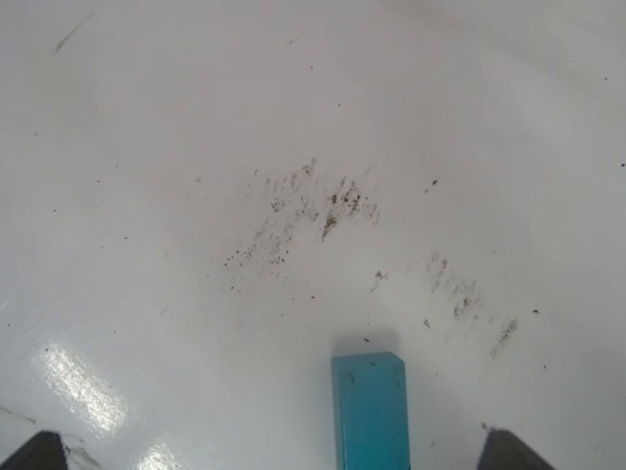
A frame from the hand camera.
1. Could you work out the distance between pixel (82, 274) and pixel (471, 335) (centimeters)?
roughly 17.8 cm
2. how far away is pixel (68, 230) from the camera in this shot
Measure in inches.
roughly 7.0 in
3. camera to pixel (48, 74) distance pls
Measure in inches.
roughly 6.9 in
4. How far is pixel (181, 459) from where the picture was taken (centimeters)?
roughly 19.0 cm
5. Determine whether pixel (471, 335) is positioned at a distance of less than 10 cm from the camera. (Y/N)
N
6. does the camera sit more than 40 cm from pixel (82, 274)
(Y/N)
N
